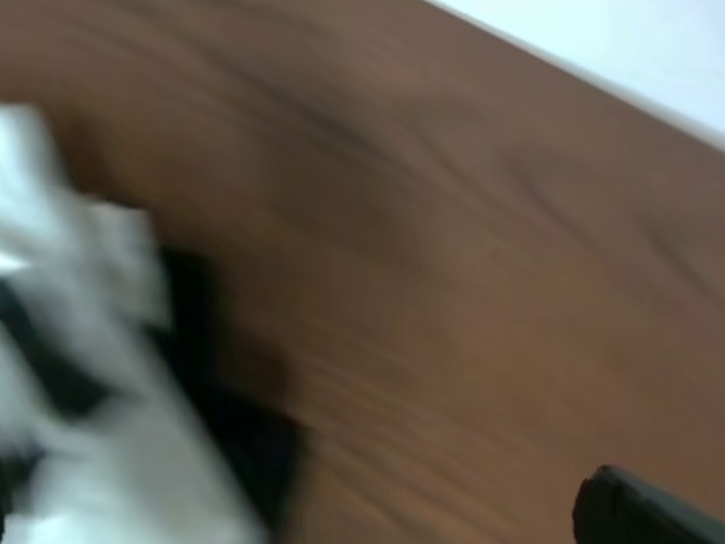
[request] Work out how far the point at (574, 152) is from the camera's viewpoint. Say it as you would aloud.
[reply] eighteen inches
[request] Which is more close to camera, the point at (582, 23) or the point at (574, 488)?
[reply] the point at (574, 488)
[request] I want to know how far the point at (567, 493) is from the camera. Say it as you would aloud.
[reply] fifteen inches
